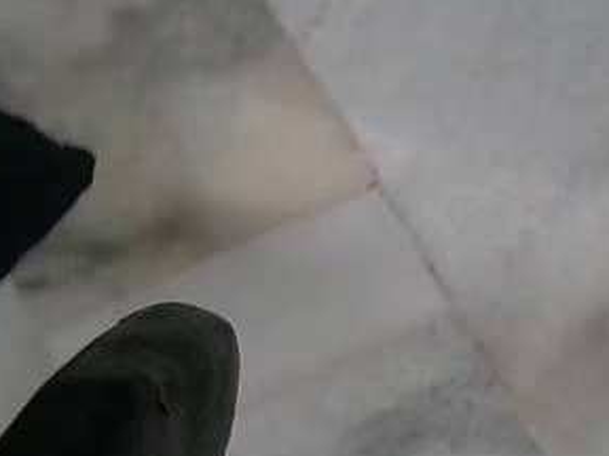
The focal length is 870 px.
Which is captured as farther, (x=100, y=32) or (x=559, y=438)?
(x=100, y=32)

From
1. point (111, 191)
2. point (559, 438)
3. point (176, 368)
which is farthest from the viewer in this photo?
point (111, 191)

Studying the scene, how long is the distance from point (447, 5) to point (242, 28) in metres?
0.165

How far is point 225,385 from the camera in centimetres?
10.0

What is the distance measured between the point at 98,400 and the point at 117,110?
69.2cm

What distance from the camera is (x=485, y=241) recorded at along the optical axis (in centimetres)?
63.3

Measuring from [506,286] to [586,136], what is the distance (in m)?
0.126

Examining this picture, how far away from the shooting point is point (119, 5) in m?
0.755

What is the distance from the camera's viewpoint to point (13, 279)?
76.5cm

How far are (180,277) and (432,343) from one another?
0.687 ft

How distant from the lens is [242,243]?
69.7 cm

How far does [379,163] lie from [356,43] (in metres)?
0.096

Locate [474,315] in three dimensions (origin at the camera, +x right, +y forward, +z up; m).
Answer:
(0.126, 0.631, -0.065)

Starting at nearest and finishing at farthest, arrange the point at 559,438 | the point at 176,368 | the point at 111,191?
the point at 176,368
the point at 559,438
the point at 111,191

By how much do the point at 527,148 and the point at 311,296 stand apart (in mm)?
199

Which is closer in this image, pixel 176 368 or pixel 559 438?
pixel 176 368

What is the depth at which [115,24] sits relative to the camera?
0.754 m

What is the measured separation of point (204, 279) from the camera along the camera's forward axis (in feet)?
2.312

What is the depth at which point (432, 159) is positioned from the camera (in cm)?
65.2

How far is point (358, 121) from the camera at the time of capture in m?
0.674

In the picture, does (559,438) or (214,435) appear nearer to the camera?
(214,435)

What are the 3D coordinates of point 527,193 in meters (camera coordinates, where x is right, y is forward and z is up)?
(0.165, 0.626, 0.026)

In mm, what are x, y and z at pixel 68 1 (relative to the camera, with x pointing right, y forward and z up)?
(-190, 772, 187)
